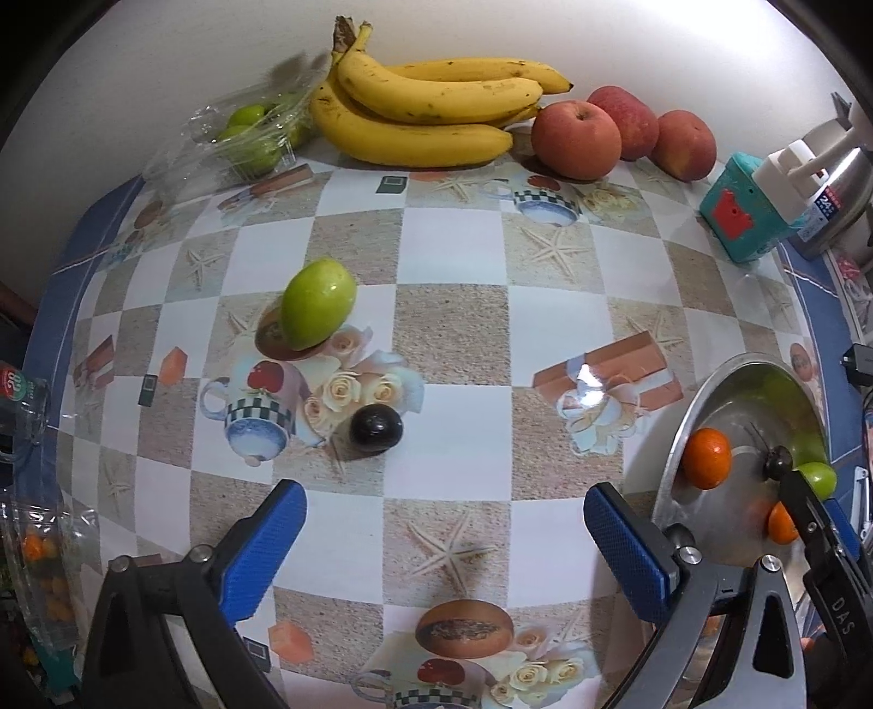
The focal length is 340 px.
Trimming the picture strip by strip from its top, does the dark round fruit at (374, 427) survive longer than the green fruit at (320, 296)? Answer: yes
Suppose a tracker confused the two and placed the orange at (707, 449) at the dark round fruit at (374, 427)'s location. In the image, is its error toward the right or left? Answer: left
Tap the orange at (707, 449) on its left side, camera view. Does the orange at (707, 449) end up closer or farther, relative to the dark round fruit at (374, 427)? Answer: farther
